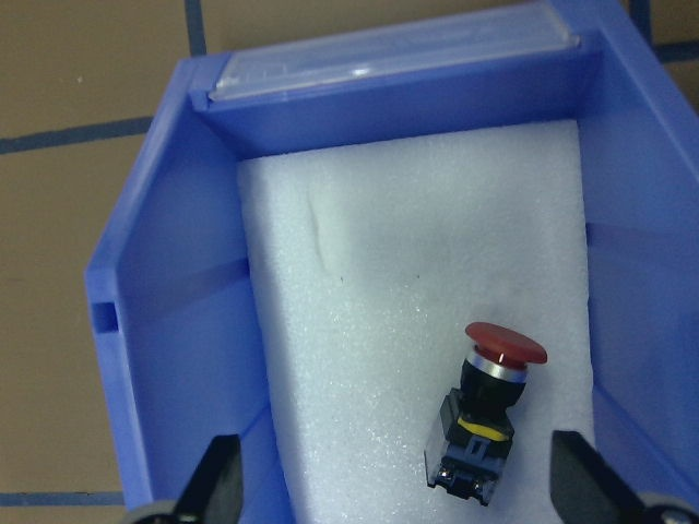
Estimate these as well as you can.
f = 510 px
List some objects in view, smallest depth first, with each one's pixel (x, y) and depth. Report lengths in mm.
1. blue plastic bin: [177, 335]; 208 mm
2. red emergency stop button: [502, 346]; 229 mm
3. white foam sheet: [370, 264]; 273 mm

